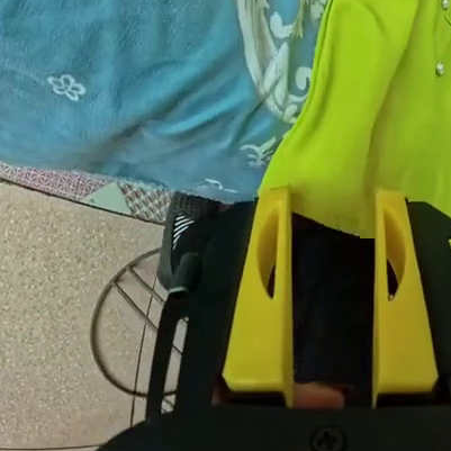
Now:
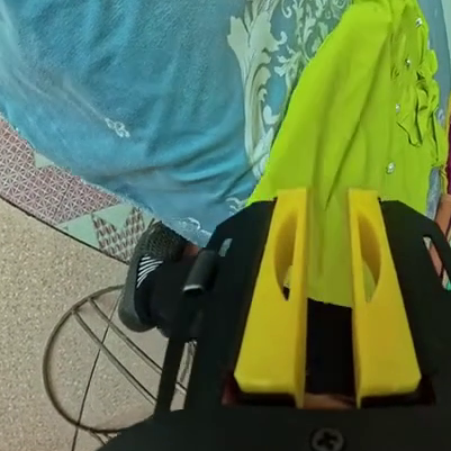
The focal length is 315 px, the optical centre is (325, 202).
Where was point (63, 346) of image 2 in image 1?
[109, 320]
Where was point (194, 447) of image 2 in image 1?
on the gripper
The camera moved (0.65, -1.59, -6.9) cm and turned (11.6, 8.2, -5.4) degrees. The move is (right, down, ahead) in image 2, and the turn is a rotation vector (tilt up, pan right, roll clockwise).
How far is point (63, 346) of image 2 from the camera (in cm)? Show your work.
In image 1: (109, 320)
Lens distortion: too large to triangulate
Depth ≈ 55.1 cm
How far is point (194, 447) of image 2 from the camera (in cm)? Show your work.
In image 1: it moves with the camera, so can't triangulate
Depth ≈ 4.4 cm
